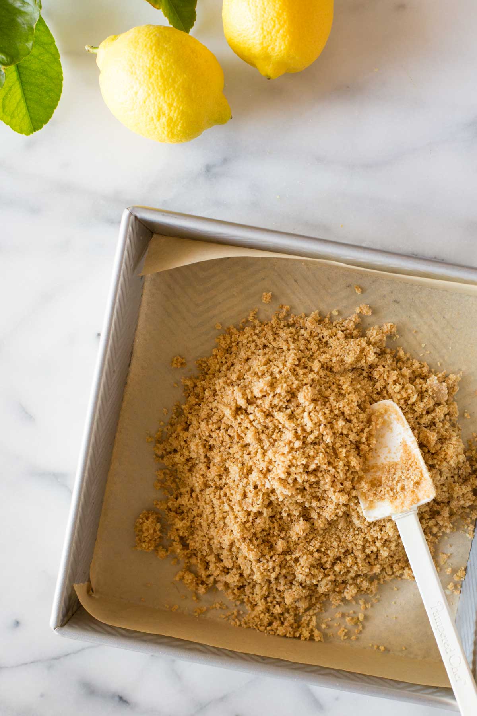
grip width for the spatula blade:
3 centimetres
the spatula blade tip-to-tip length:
6 centimetres
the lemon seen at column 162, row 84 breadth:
6 centimetres
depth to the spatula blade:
47 centimetres
